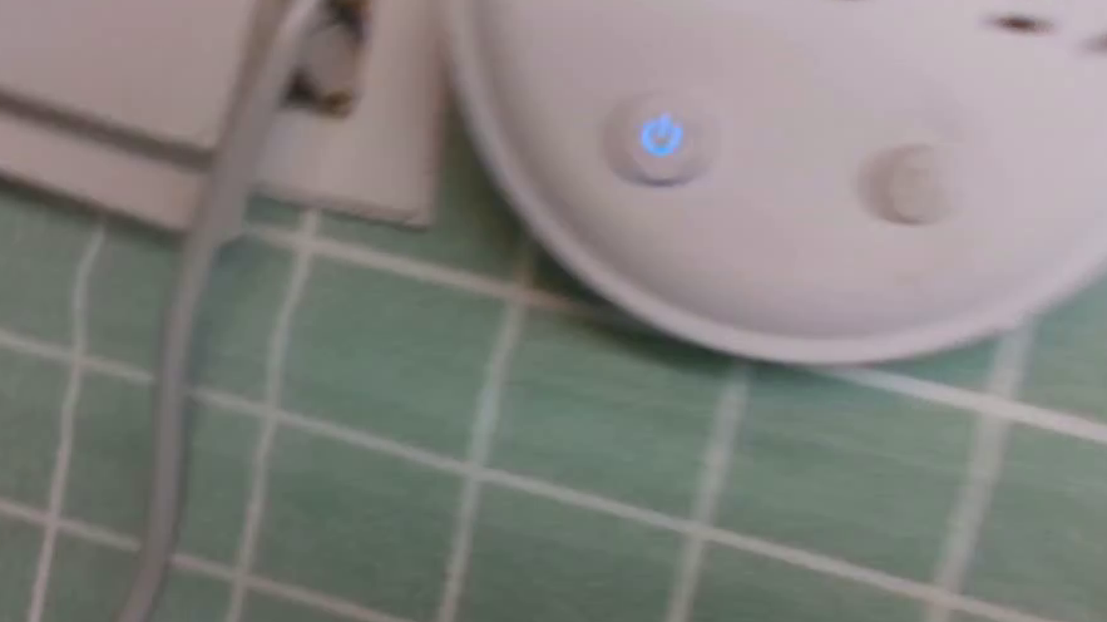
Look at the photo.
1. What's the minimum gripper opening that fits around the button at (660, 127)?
2 cm
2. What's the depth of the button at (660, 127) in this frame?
19 cm
